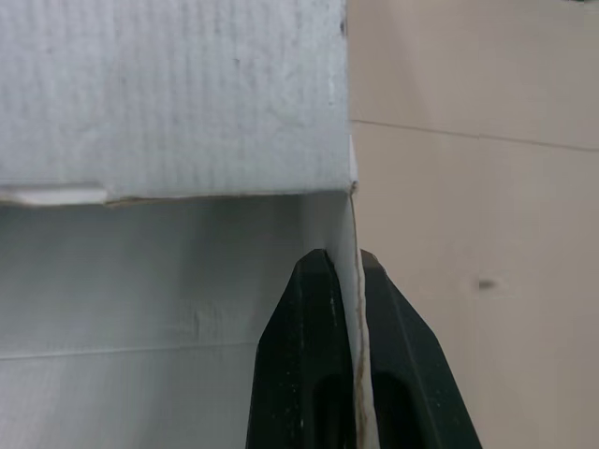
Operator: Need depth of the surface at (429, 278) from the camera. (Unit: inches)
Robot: 5.6 in
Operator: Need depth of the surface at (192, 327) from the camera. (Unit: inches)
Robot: 4.5 in
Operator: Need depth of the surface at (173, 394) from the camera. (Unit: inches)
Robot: 4.1 in
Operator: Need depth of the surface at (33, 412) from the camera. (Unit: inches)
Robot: 4.1 in
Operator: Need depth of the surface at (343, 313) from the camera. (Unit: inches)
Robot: 2.7 in
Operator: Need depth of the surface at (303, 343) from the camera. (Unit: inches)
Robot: 2.5 in
